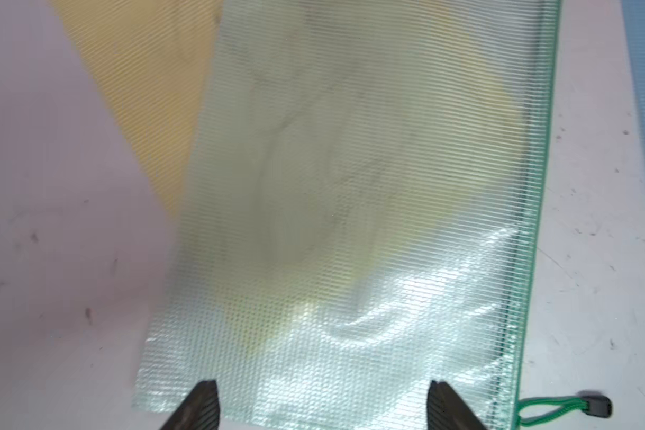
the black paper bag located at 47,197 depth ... Black paper bag not found.
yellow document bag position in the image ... 117,27
